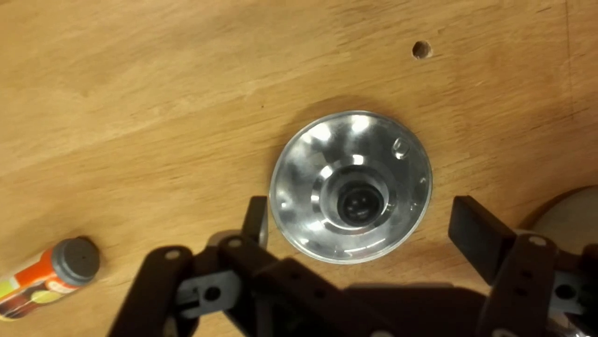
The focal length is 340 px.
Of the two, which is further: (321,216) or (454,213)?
(321,216)

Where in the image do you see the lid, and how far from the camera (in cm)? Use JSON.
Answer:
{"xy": [348, 174], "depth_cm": 18.5}

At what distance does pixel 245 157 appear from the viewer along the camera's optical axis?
0.199m

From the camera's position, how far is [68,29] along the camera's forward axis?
17.3 centimetres

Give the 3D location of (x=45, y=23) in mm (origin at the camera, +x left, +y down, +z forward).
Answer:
(128, -74, 172)

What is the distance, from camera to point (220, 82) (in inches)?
7.29

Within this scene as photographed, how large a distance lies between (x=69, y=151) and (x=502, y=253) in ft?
0.711

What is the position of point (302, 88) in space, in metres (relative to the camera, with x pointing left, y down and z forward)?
(-0.001, -0.045, 0.189)

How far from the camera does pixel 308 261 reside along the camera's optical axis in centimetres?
22.3

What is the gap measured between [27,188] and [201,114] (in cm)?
11.0

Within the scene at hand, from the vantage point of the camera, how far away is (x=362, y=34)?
182mm

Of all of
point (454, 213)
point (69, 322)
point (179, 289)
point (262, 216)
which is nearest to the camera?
point (179, 289)

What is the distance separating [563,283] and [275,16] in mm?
166

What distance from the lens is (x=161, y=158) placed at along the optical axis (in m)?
0.196

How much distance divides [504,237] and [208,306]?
0.350 ft

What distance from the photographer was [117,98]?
185mm

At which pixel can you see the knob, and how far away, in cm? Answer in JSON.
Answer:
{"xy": [359, 204], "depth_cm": 18.2}

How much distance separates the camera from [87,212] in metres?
0.203

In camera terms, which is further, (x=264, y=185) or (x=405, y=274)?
(x=405, y=274)
